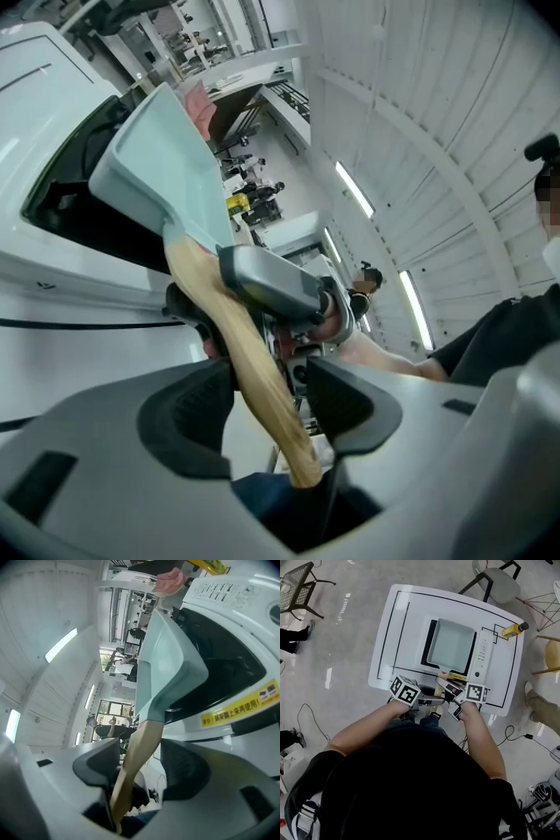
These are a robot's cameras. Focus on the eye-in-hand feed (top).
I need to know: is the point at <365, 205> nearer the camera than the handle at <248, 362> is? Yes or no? no
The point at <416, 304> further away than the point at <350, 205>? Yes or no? no
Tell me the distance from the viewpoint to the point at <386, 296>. approximately 3.55 m
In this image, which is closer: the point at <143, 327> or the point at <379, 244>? the point at <143, 327>
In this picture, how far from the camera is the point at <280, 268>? approximately 0.10 m
